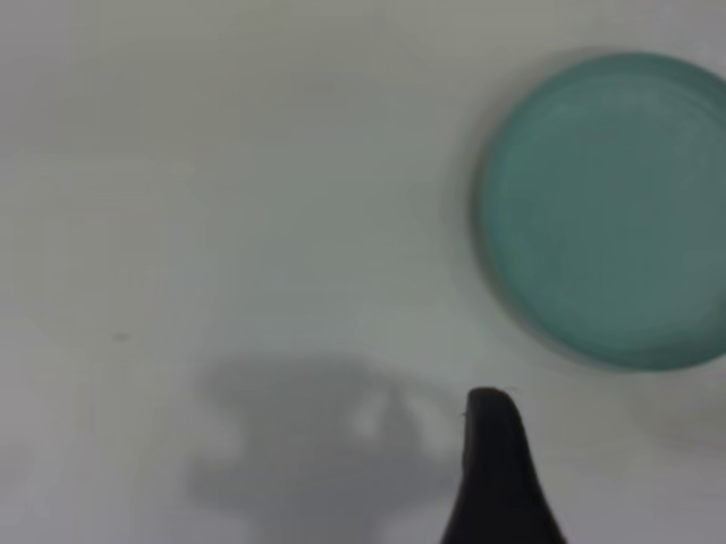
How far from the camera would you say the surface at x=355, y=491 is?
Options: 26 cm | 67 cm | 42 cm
42 cm
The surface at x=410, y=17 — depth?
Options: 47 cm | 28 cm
47 cm
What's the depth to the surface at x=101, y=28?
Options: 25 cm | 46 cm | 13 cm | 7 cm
46 cm
